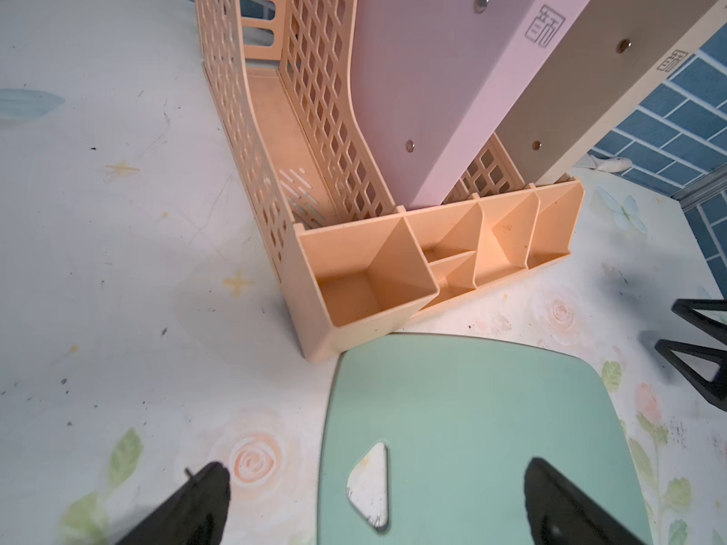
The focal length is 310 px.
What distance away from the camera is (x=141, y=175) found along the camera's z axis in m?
0.283

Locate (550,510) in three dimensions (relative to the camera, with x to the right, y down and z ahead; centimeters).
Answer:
(4.8, 5.7, 7.3)

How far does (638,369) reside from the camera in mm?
385

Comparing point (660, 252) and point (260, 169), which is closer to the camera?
point (260, 169)

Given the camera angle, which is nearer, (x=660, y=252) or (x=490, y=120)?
(x=490, y=120)

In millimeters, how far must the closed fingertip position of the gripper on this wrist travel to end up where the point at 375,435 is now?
175

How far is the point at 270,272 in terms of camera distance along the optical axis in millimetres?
281

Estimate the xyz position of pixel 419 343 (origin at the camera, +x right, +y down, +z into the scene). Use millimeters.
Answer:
(56, 67, 298)

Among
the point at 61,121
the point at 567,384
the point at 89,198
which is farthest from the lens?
the point at 567,384

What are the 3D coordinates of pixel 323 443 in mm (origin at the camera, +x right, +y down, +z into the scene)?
(-31, 127, 237)

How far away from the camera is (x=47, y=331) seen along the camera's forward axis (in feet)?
0.710

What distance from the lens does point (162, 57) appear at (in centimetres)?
34.4

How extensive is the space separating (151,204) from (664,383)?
635 millimetres

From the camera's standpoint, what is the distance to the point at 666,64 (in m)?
0.205

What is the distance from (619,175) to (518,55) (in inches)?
24.73

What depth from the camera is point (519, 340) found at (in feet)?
1.117

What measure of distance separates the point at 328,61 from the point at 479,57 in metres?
0.161

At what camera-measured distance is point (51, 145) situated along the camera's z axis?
10.66 inches

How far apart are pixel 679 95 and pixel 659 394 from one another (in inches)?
17.28

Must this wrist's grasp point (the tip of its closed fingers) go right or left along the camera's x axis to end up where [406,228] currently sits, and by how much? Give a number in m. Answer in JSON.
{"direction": "right", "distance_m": 0.028}

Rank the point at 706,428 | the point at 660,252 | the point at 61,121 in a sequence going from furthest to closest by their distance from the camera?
the point at 660,252 > the point at 706,428 > the point at 61,121

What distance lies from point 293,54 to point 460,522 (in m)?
0.450

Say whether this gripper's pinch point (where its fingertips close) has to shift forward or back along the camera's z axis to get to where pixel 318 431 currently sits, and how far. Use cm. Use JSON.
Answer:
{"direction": "forward", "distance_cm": 14.8}

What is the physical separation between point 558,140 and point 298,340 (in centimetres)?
28.5

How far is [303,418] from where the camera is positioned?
241 millimetres

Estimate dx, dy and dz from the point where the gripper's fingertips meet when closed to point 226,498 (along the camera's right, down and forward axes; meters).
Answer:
(-0.045, 0.008, -0.003)

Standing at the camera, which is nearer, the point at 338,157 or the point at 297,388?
the point at 297,388
